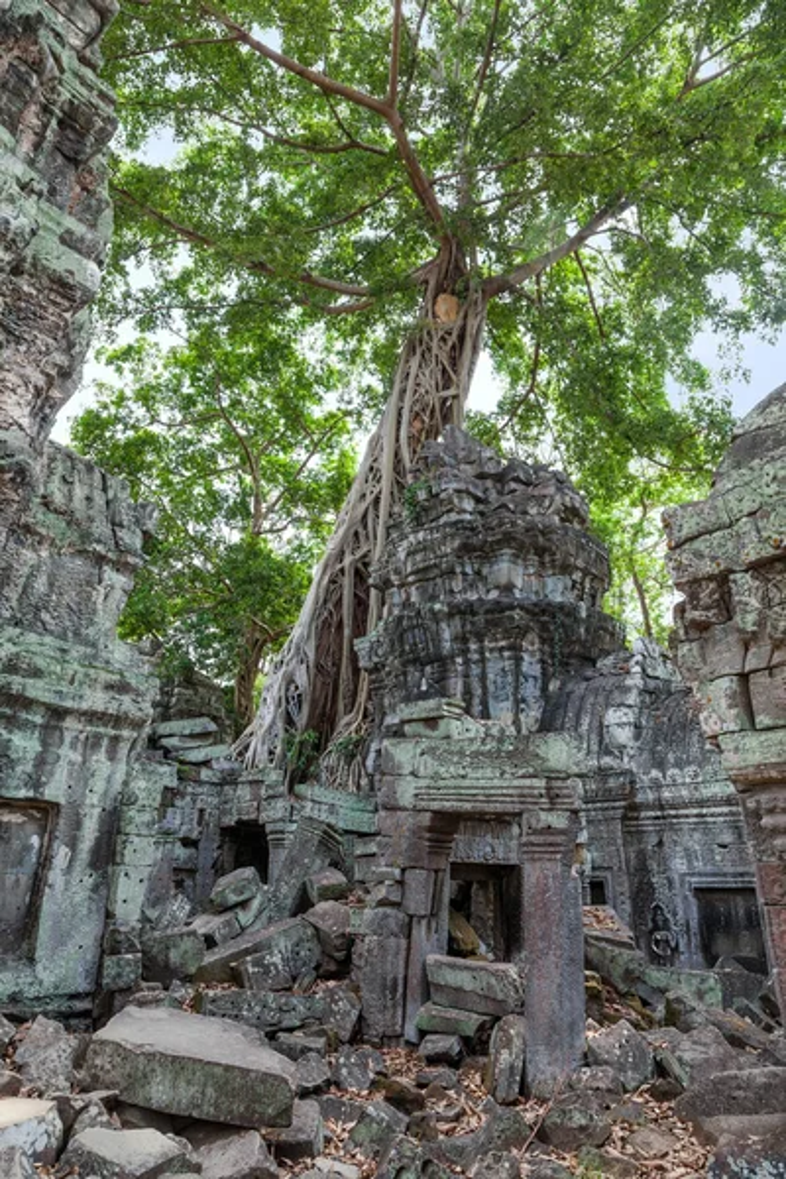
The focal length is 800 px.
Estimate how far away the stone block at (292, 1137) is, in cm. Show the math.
Edge pixels: (296, 1099), (296, 1160)
True span ~ 24.3 cm
Span in pixels = 1160 - 1099 = 61 px
Distance = focal length * true span / span in pixels = 800 * 24.3 / 61 = 318.7 cm
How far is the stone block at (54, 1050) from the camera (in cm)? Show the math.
Edge pixels: (60, 1023), (35, 1090)
True span ~ 30.7 cm
Span in pixels = sqrt((60 - 35)**2 + (1090 - 1023)**2) = 72 px
Distance = focal length * true span / span in pixels = 800 * 30.7 / 72 = 341.1 cm
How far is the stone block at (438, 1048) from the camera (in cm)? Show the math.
Edge pixels: (418, 1050), (464, 1050)
True span ~ 26.0 cm
Span in pixels = 464 - 418 = 46 px
Distance = focal length * true span / span in pixels = 800 * 26.0 / 46 = 452.2 cm
